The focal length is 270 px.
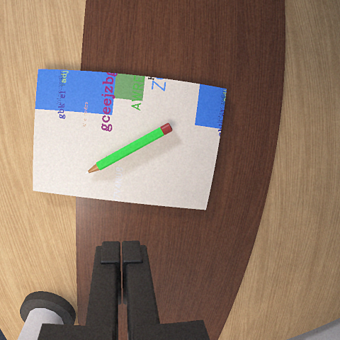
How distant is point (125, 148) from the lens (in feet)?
0.920

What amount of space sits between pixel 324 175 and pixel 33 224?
41.8 cm

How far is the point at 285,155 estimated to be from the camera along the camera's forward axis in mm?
334

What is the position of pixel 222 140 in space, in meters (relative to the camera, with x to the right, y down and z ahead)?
(0.063, -0.035, 0.314)

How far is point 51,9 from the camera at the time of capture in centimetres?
24.7

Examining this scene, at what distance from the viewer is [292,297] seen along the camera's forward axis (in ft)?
1.346

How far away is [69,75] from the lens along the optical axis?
0.259 meters

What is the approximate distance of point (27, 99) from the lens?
0.271 m

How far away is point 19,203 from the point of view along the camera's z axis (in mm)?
301

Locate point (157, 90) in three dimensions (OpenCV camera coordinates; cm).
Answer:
(-1.3, -8.6, 27.7)

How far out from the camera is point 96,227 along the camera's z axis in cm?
32.1

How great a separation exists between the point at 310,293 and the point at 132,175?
401 mm

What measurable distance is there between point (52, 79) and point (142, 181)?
0.155 meters
